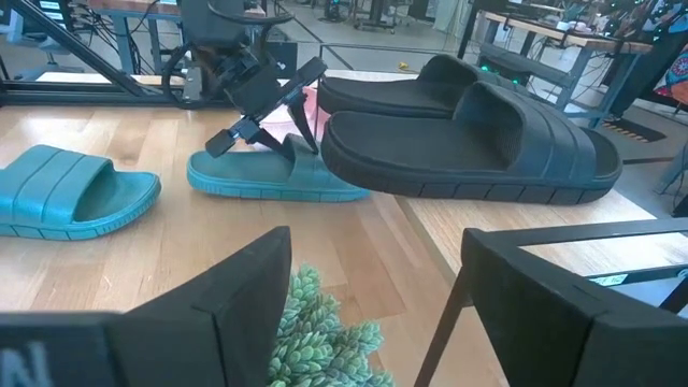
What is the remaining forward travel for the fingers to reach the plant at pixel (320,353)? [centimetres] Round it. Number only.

3

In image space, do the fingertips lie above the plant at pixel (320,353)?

yes

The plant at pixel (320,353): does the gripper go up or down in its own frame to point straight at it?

down

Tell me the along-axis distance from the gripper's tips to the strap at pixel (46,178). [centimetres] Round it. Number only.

24

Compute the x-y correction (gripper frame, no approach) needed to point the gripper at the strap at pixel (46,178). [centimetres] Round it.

left by 32 / down by 6

